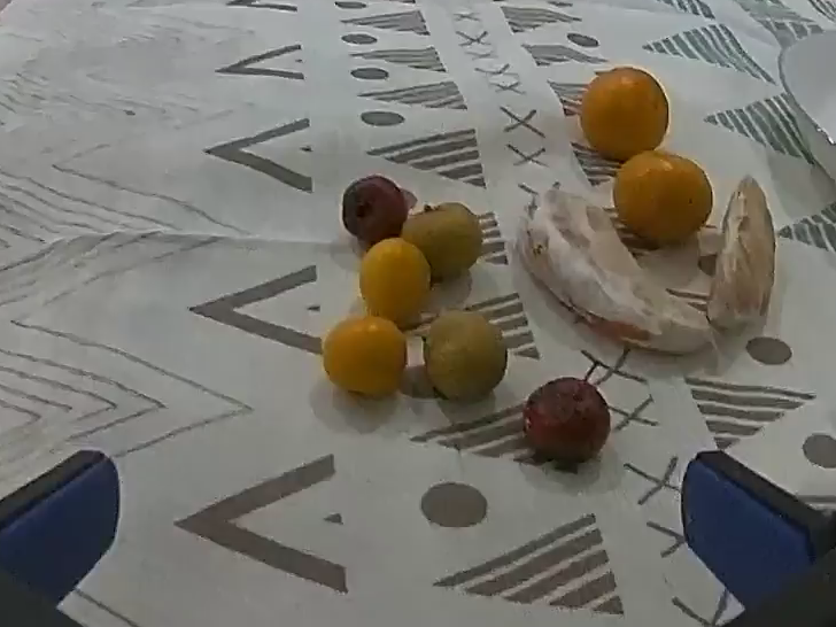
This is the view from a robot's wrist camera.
Is a gripper opening of 2 centimetres too small to fit around the small orange fruit at (664, 191)?
Yes.
answer left or right: which way must the small orange fruit at (664, 191) move to be horizontally centred in the image?
Left.
